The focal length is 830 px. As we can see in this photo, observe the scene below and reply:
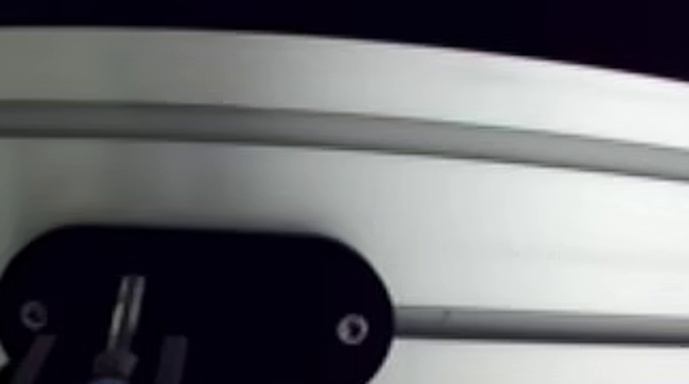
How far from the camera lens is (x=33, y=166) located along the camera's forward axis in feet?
0.67

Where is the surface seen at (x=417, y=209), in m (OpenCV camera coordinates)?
(0.019, 0.004, 0.218)

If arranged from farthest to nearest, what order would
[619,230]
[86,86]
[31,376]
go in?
[619,230] > [86,86] > [31,376]

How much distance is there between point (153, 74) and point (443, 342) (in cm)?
10.6

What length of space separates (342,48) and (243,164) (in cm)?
3.9

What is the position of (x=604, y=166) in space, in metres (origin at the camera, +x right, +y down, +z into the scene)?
(0.074, -0.008, 0.227)

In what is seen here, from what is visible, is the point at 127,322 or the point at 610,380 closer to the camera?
the point at 127,322

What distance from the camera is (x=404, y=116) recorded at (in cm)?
21.5

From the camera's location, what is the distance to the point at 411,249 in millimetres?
219

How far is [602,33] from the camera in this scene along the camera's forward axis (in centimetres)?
21.9

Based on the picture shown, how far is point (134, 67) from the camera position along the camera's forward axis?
0.20m

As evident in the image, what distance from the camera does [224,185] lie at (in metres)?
0.21

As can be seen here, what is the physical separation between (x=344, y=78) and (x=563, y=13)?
0.209ft

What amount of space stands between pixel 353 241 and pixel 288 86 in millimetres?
44

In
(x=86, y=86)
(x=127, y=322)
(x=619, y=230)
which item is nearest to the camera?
(x=127, y=322)

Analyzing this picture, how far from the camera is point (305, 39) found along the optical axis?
0.21 m

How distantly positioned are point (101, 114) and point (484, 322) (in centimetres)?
11.9

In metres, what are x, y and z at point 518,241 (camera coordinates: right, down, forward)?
(0.048, 0.013, 0.223)

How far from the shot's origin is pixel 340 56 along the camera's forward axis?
0.21 metres

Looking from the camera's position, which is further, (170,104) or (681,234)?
(681,234)

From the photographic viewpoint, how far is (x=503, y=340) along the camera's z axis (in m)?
0.23

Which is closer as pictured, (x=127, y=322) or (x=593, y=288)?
(x=127, y=322)

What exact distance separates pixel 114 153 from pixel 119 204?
0.044 ft
